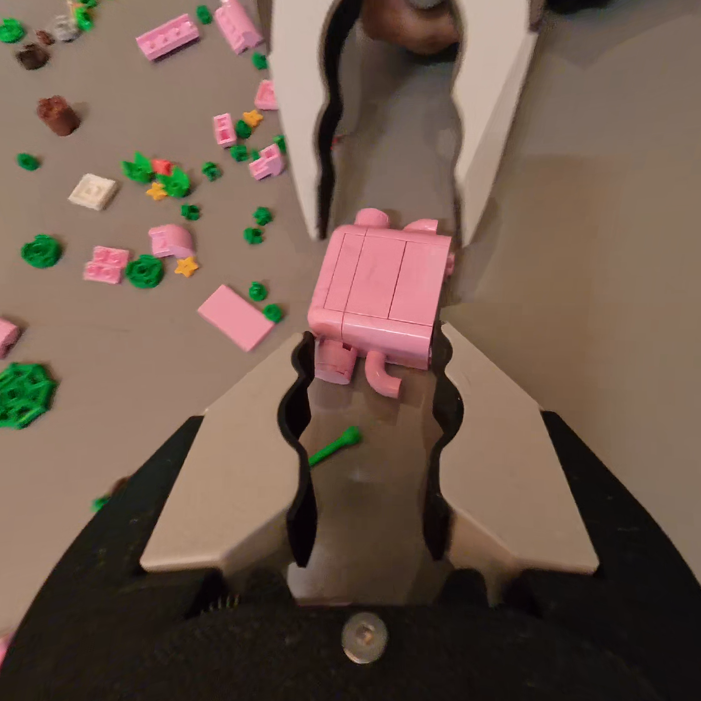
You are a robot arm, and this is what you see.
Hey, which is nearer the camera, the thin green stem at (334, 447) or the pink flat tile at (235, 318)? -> The thin green stem.
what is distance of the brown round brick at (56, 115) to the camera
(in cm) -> Roughly 21.7 cm from the viewpoint.
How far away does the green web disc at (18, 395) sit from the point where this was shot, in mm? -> I'd estimate 174 mm.
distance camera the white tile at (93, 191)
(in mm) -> About 206 mm from the camera.
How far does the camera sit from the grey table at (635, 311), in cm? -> 15.7 cm or so.
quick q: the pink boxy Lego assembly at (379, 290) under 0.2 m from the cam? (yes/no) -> Yes.
